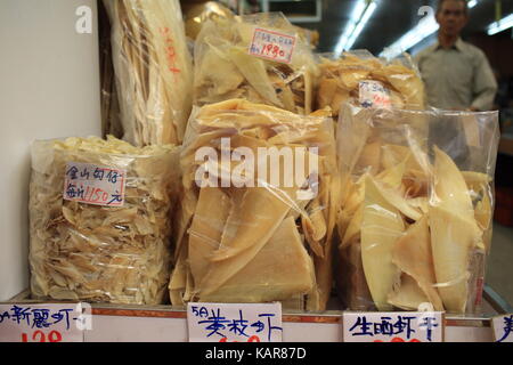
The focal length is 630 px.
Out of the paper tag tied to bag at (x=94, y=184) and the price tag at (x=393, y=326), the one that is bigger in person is the price tag.
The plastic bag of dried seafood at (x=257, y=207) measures 290 mm across.
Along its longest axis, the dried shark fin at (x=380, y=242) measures 251 mm.
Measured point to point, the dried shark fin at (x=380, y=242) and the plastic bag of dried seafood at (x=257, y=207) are 244 mm apart.
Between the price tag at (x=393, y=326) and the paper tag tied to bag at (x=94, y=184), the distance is 617 mm.
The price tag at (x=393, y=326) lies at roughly 1161 mm from the camera.
